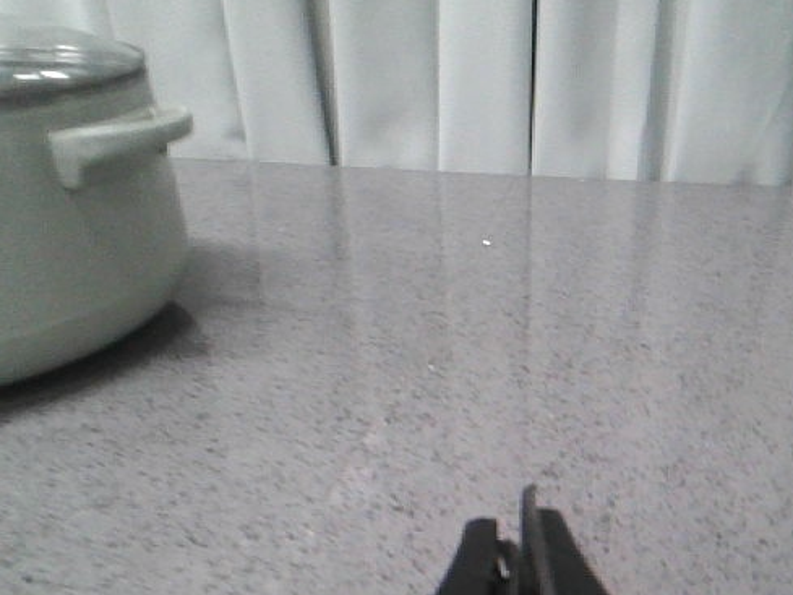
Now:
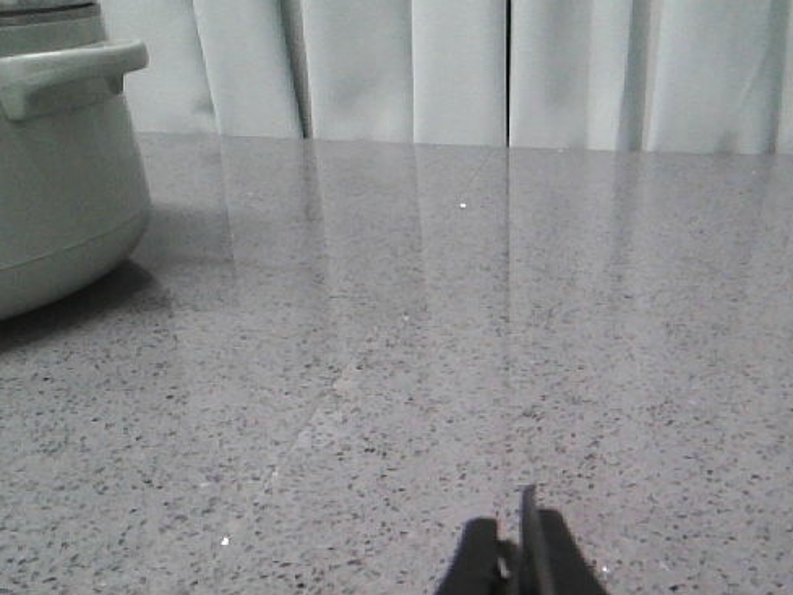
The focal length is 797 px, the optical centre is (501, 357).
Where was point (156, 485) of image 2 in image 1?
[200, 543]
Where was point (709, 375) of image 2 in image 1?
[721, 432]
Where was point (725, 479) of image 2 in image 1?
[734, 544]
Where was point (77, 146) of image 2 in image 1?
[124, 207]
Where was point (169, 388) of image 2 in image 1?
[210, 441]
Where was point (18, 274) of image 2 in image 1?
[69, 329]
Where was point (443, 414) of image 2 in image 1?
[466, 471]
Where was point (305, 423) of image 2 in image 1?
[337, 480]
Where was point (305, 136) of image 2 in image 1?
[333, 164]
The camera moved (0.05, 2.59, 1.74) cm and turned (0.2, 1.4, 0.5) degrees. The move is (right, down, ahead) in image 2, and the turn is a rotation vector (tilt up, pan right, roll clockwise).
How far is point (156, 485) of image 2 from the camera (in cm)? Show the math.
Match in image 1: (200, 543)
Lens distortion: small
Without the rotation = (200, 543) rotated by (-0.2, -1.4, -0.5) degrees = (179, 550)
Parallax in y = 550 - 485 = 65 px
Pixels from centre = 550 - 357 = 193 px
Depth = (focal length * move down - pixels from centre * move ahead) / parallax = (797 * 2.59 - 193 * 1.74) / 65 = (2064.23 - 335.82) / 65 = 1728.41 / 65 = 26.6 cm
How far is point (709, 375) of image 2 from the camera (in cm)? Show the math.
Match in image 1: (721, 432)
Lens distortion: small
Without the rotation = (721, 432) rotated by (-0.2, -1.4, -0.5) degrees = (701, 432)
Parallax in y = 432 - 375 = 57 px
Pixels from centre = 432 - 357 = 75 px
Depth = (focal length * move down - pixels from centre * move ahead) / parallax = (797 * 2.59 - 75 * 1.74) / 57 = (2064.23 - 130.5) / 57 = 1933.73 / 57 = 33.9 cm
